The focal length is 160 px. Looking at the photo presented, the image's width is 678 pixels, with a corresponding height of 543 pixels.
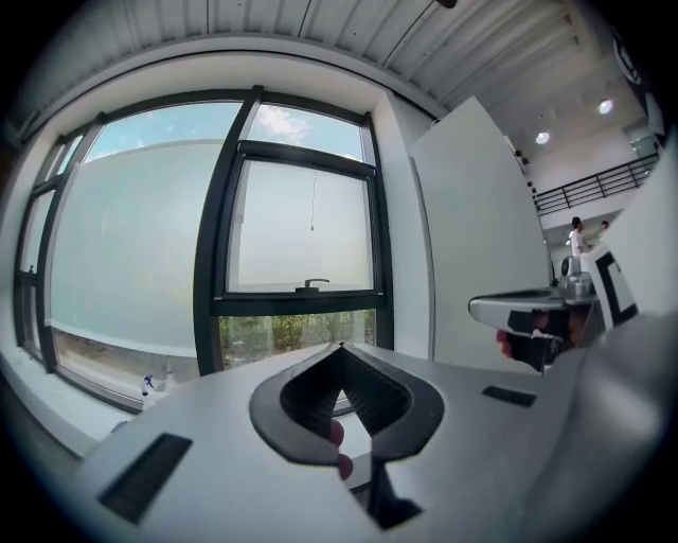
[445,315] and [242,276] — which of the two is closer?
[445,315]

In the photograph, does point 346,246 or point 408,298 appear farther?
point 346,246

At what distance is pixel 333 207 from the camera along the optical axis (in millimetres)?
930

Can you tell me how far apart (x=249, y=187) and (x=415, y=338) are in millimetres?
1168

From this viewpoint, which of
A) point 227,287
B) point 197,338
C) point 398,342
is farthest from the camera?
point 398,342

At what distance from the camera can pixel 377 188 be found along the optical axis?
3.128 ft

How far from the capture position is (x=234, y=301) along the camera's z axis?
61.5 cm

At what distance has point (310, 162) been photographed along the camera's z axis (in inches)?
32.28

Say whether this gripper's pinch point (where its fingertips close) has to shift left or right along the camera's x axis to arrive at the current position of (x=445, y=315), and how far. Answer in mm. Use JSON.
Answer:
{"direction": "right", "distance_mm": 413}

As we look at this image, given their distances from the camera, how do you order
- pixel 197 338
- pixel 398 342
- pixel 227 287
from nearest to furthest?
pixel 197 338 → pixel 227 287 → pixel 398 342

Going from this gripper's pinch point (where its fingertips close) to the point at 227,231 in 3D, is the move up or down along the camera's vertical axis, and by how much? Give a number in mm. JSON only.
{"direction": "up", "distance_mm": 223}

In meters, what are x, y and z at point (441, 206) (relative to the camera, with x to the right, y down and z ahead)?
(0.427, -0.265, 0.580)

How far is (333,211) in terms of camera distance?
0.926m

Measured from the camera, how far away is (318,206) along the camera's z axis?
89.3 centimetres

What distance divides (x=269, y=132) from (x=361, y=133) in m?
0.772

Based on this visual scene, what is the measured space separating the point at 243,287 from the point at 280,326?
0.267 metres

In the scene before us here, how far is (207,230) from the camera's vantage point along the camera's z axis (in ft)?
1.835

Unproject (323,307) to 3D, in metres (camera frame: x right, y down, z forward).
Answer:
(-0.077, 0.185, 0.768)

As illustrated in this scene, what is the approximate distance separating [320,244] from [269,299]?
0.393 m

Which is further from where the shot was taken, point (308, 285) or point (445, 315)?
point (308, 285)

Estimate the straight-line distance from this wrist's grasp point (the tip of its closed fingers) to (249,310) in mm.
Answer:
675

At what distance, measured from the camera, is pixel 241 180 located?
718 mm

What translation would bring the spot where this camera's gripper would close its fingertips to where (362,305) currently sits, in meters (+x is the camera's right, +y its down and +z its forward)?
(0.119, 0.146, 0.739)

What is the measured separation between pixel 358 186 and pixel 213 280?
3.337 feet

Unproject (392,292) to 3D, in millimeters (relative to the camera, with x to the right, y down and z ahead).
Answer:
(301, 130, 876)

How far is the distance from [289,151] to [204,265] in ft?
2.398

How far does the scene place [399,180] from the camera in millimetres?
817
